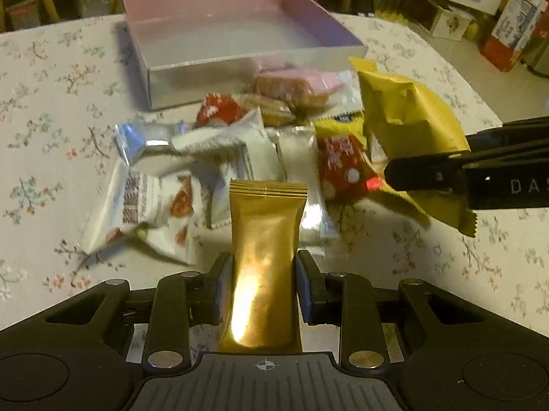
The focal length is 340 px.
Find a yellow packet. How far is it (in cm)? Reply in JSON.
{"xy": [267, 211], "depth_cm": 16.4}
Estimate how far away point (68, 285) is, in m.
0.198
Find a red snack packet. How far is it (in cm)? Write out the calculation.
Location: (219, 109)
Edge pixels: (199, 110), (242, 108)
Span in the image = √((242 − 199)² + (110 − 108)²) = 43 px
True span ≈ 3.5 cm
Depth = focal length × true span / span in the image = 340 × 3.5 / 43 = 27.7 cm
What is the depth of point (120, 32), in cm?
39.6
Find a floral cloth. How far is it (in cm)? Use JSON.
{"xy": [9, 159], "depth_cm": 24.9}
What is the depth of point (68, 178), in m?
0.251
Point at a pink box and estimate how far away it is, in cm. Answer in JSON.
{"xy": [201, 39], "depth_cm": 40.1}
